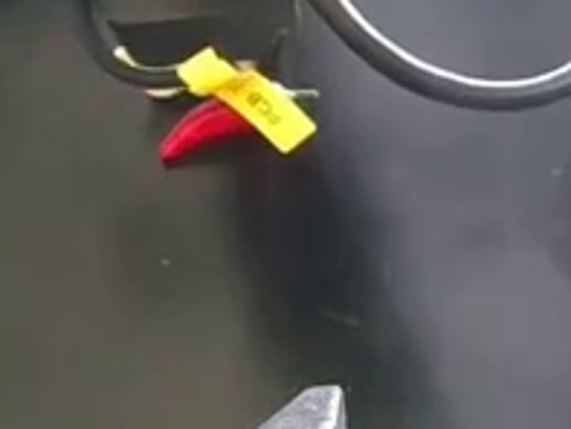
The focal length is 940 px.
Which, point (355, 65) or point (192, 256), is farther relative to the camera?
point (355, 65)

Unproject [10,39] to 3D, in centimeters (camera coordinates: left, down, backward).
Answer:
(12.9, -8.3, -47.8)

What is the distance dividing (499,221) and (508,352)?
0.056 m

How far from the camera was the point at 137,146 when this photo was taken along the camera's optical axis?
1.290ft

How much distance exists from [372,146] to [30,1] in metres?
0.228

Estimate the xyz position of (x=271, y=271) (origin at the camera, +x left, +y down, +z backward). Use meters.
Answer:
(0.004, 0.020, -0.325)

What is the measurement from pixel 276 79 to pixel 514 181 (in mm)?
123

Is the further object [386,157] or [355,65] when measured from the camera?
[355,65]

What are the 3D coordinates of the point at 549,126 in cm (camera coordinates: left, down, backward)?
(-10.0, -3.3, -34.6)

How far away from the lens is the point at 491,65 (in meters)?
0.381

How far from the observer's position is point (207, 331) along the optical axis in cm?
31.0

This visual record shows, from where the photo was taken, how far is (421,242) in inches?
12.49

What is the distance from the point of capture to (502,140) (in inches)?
13.58

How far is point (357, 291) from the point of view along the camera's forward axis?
308mm

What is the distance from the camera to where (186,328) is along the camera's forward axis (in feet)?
1.029

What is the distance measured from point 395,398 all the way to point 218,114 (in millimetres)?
149

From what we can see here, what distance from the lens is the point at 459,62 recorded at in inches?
15.25

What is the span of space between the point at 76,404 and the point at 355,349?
8.8 centimetres

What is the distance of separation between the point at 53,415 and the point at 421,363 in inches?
4.53

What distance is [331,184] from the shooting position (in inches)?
13.73
